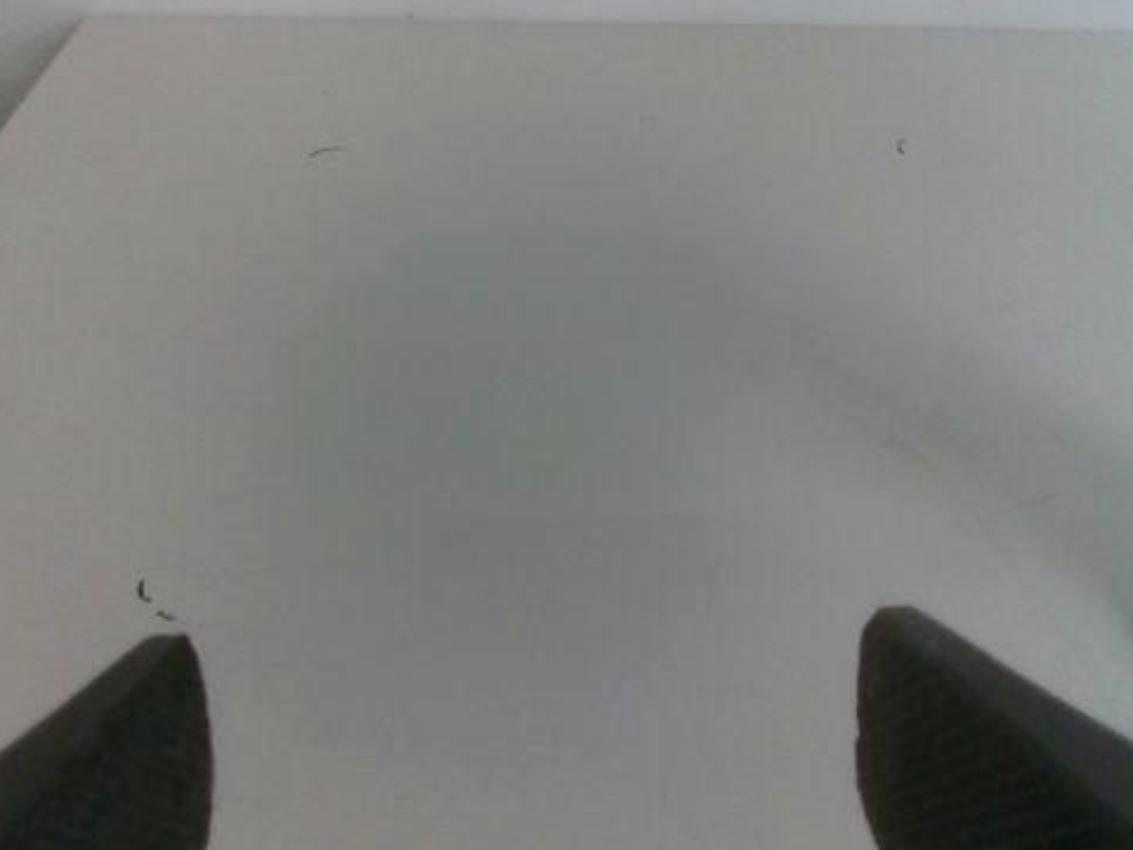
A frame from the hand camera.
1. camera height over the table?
around 22 centimeters
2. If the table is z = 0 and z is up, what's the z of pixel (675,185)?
around 0 centimeters
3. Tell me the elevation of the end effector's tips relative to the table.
around 12 centimeters
